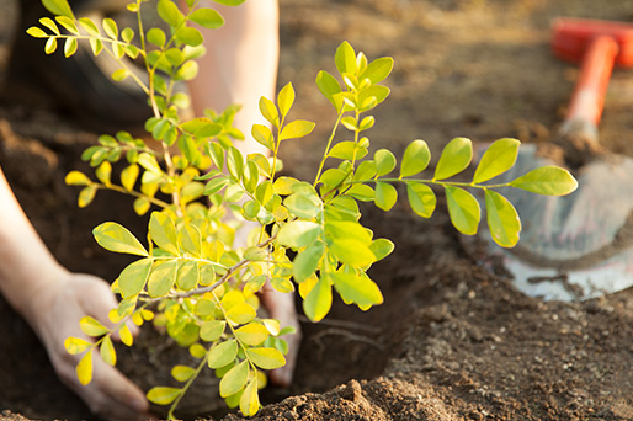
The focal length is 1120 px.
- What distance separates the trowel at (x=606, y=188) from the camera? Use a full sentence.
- From the lens, the trowel at (x=606, y=188) is about 93.7 centimeters away.
